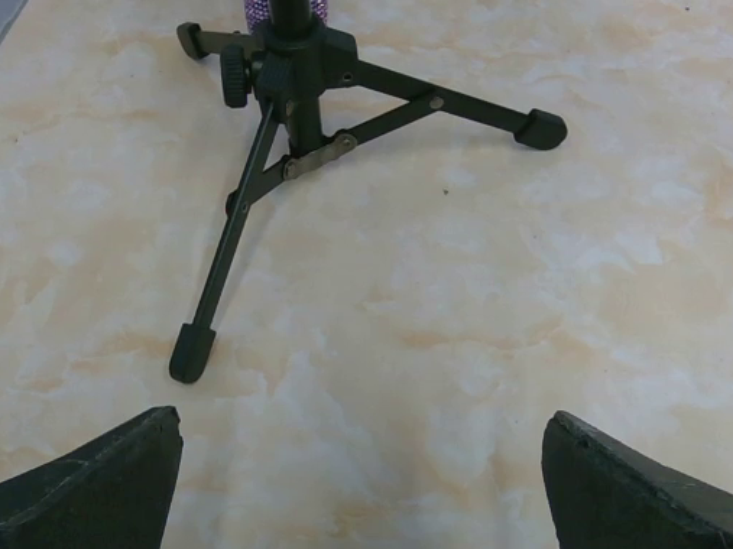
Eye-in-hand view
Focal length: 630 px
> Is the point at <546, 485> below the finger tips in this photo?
Yep.
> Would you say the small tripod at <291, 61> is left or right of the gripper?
Left for the small tripod at <291, 61>.
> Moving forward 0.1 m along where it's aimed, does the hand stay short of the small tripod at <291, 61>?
Yep.
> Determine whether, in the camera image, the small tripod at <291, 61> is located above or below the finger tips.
The small tripod at <291, 61> appears above the finger tips in the camera image.
